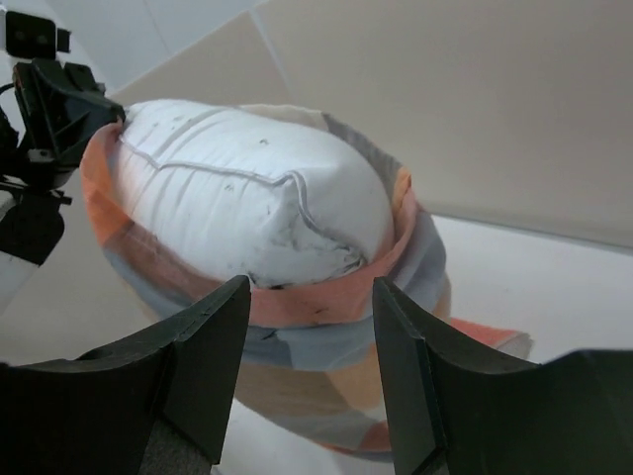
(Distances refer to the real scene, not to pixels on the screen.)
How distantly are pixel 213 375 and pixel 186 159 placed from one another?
0.537ft

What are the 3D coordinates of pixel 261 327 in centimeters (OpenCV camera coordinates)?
(-3.3, 4.8, 20.2)

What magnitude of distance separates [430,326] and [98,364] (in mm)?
70

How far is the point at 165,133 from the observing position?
0.27 m

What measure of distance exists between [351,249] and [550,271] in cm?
64.7

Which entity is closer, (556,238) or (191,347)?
(191,347)

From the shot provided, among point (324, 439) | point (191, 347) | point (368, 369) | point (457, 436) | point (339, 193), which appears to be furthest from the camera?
point (324, 439)

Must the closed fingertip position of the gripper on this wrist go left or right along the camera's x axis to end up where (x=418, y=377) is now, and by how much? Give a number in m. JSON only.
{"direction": "right", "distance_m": 0.024}

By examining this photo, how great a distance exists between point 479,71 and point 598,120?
187 millimetres

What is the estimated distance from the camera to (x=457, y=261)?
0.80 metres

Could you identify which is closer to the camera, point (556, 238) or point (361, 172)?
point (361, 172)

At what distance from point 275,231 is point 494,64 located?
57.0cm

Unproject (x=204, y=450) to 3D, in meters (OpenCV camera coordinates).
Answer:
(-0.030, 0.053, 0.094)

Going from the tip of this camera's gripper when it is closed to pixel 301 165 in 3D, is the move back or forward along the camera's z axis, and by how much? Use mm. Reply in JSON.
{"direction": "forward", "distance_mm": 30}

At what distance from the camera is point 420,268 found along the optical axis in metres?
0.23

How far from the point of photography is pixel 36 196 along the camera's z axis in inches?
16.08

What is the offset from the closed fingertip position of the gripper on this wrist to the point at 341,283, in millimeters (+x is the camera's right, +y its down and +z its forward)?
(14, 4, 36)

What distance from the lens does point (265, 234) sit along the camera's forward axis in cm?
17.3

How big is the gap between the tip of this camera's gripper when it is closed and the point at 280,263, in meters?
0.03

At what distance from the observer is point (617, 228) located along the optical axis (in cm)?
66.6

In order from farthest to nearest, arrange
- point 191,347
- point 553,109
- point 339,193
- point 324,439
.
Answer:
point 553,109, point 324,439, point 339,193, point 191,347

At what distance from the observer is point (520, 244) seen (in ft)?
2.50

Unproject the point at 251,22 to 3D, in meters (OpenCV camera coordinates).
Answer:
(-0.165, -0.475, 0.862)

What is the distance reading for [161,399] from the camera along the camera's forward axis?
71 millimetres

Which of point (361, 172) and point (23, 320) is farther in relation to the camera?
point (23, 320)

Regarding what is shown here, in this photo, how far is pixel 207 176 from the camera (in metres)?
0.21

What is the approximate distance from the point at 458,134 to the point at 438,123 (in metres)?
0.04
